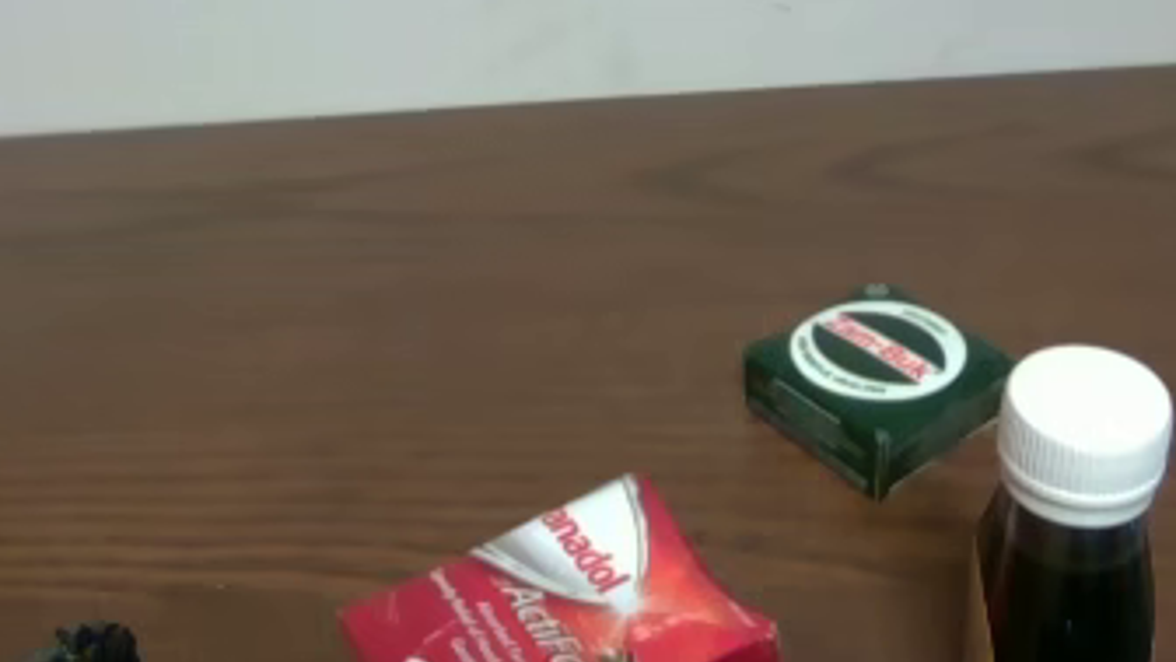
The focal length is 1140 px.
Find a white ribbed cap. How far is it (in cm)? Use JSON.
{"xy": [1083, 404], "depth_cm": 20.7}
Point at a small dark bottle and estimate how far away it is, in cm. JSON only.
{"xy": [1058, 632], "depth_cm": 21.8}
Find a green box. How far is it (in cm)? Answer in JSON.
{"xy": [873, 380], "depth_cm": 35.7}
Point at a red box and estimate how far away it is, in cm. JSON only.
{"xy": [561, 660], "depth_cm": 26.2}
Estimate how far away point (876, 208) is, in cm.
49.9
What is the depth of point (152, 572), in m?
0.349
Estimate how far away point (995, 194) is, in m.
0.502
